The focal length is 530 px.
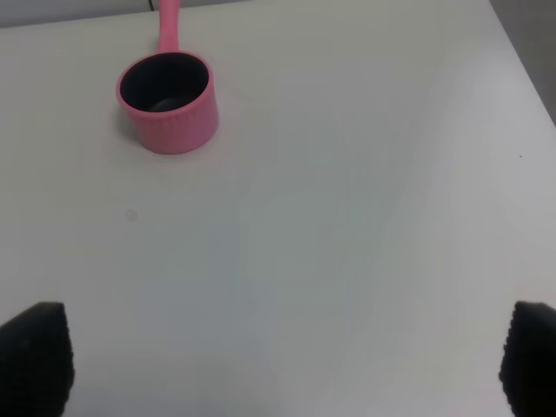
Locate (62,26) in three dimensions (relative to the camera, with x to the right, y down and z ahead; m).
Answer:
(-0.264, -0.222, 0.648)

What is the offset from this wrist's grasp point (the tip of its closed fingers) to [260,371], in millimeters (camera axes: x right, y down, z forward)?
(-16, 83, 251)

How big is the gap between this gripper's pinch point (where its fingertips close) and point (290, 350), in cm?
26.8

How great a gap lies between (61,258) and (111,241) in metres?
0.041

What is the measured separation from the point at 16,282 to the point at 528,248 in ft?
1.330

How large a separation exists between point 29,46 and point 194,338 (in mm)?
438

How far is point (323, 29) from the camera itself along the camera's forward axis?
0.611 meters

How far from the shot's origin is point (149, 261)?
432 mm

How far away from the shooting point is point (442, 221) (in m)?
0.437

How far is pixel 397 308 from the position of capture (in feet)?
1.288

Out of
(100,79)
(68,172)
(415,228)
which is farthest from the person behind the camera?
(100,79)

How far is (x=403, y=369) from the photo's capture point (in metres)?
0.365

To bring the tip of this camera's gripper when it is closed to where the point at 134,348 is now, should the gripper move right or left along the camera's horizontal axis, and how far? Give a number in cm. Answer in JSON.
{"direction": "left", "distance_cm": 10.8}

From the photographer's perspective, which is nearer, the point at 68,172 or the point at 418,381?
the point at 418,381

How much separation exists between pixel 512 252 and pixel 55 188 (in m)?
0.396

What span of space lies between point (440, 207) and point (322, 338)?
15.4cm

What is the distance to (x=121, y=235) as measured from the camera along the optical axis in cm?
45.0

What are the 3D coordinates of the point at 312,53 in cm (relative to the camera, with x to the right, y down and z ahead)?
(3.6, -17.2, 58.5)

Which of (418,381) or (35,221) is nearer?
(418,381)

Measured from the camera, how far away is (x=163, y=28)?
1.762 ft

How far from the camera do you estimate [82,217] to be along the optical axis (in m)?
0.464

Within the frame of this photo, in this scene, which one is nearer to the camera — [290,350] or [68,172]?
[290,350]

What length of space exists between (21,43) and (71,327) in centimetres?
39.5

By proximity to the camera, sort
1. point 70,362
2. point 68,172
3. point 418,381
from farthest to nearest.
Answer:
1. point 68,172
2. point 418,381
3. point 70,362

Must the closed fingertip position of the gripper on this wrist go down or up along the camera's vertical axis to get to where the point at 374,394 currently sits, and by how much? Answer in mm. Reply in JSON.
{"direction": "down", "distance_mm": 94}

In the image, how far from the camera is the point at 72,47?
0.620 meters

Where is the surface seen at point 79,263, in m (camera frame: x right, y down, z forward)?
(-0.164, 0.044, 0.435)
